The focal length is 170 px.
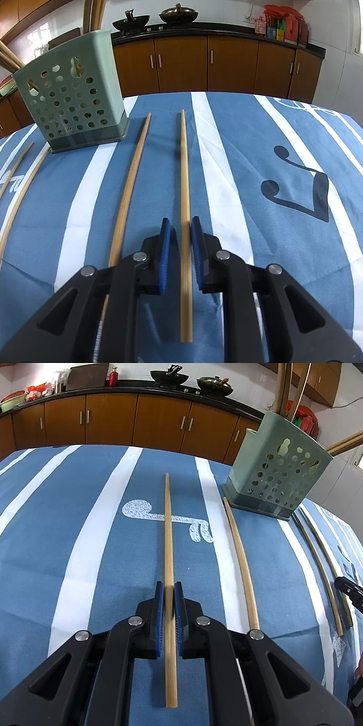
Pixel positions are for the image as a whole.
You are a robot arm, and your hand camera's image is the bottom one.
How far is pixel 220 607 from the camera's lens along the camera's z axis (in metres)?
0.131

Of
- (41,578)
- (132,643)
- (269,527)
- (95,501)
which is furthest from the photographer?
(269,527)

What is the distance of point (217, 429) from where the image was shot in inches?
42.06

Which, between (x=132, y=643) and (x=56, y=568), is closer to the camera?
(x=132, y=643)

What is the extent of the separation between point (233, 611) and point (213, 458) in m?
1.388

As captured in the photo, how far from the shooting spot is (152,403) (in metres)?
0.867

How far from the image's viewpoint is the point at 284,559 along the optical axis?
19.1 centimetres

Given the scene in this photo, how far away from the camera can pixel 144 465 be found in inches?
9.64

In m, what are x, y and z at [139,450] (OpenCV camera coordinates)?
(-0.075, -0.176, 0.281)

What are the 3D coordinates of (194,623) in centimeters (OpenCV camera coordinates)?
(0.7, 3.8, 7.8)

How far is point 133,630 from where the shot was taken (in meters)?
0.069

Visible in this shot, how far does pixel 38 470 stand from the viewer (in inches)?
7.37

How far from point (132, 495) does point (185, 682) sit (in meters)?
0.193

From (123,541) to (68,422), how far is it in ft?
4.453

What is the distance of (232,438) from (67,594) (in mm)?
1431

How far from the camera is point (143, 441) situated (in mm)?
1092

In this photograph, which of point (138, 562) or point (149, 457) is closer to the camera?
point (138, 562)
